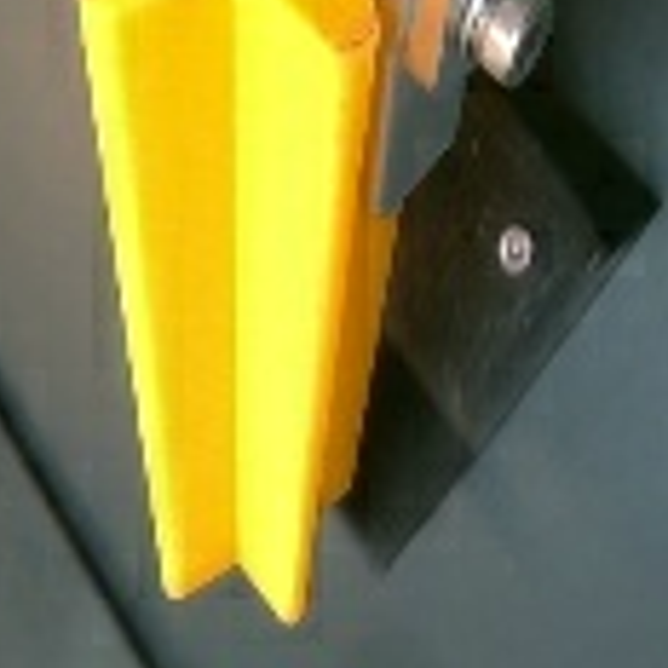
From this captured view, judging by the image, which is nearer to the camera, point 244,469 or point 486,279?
point 244,469

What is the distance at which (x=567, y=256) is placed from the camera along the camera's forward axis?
259mm

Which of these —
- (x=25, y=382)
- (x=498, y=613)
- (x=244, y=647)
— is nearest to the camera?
(x=498, y=613)

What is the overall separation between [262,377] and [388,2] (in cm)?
6.5

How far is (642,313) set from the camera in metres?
0.26

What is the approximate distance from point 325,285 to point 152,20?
0.140 ft

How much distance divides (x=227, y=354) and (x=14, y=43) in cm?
24.1

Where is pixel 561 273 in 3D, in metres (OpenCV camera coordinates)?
(0.064, -0.013, 0.261)

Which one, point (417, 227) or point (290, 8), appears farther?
point (417, 227)

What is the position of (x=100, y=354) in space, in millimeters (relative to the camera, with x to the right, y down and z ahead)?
(-93, 6, 355)

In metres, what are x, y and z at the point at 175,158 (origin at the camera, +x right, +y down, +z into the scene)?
(-0.023, -0.019, 0.128)

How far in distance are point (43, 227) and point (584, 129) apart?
0.713 feet

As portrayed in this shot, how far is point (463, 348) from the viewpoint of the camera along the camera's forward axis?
0.28 m

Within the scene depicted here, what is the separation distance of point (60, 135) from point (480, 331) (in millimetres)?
180

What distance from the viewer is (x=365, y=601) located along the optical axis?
0.32 meters

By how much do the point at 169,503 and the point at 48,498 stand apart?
21.3cm

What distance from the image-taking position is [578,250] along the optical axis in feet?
0.64

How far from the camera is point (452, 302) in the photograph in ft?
0.91

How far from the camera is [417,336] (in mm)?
284

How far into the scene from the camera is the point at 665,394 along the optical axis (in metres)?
0.26

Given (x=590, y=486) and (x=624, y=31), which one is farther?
(x=590, y=486)

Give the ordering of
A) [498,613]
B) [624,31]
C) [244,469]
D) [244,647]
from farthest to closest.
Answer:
[244,647] → [498,613] → [624,31] → [244,469]

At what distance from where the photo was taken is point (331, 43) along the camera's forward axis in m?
0.11
